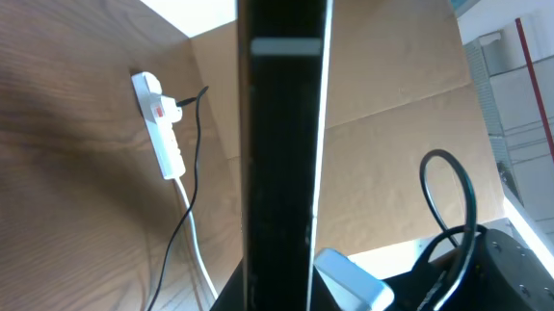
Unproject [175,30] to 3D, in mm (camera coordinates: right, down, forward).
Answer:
(-292, -362, 905)

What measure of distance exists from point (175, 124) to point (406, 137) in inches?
24.72

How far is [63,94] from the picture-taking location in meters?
0.402

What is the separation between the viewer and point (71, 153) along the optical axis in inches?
15.20

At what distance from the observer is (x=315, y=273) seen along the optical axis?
0.077 metres

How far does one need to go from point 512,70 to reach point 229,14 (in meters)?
2.650

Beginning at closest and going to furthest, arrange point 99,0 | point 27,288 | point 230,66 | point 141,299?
point 27,288
point 141,299
point 99,0
point 230,66

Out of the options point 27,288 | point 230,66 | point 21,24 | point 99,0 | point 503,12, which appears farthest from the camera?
point 503,12

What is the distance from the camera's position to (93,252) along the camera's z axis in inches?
14.72

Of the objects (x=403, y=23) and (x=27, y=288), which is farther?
(x=403, y=23)

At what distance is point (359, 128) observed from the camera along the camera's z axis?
91.3cm

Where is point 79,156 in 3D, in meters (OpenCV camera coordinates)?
(-0.253, 0.001, 0.398)

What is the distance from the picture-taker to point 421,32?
874 millimetres

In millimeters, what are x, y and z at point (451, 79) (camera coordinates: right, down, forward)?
(486, -212, 872)

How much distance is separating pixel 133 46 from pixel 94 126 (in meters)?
0.257

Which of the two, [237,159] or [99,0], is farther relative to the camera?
[237,159]

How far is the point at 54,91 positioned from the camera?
0.388 meters

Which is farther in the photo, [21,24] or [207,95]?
[207,95]

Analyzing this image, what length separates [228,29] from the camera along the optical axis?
1.004m

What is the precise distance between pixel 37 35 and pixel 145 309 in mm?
388

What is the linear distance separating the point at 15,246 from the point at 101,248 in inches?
4.26

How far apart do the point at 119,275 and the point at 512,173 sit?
3.211 metres

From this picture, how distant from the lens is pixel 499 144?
2.744m
